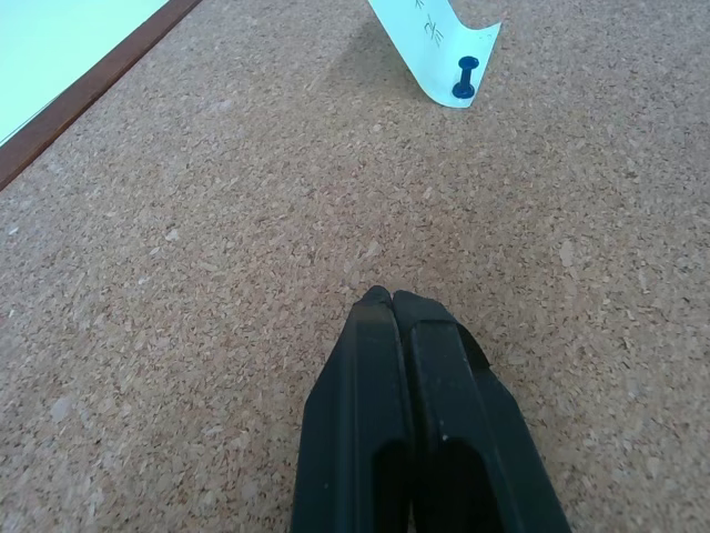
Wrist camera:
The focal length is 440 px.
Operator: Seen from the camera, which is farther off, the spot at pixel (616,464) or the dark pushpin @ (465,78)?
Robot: The dark pushpin @ (465,78).
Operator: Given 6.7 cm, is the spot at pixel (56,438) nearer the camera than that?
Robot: No.
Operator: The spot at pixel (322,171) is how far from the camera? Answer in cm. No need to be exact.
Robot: 14 cm.
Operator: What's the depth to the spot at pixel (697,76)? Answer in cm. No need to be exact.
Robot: 14 cm.
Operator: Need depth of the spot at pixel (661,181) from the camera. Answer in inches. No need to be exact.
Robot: 5 in.
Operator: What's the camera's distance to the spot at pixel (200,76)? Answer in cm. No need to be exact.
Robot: 19 cm.
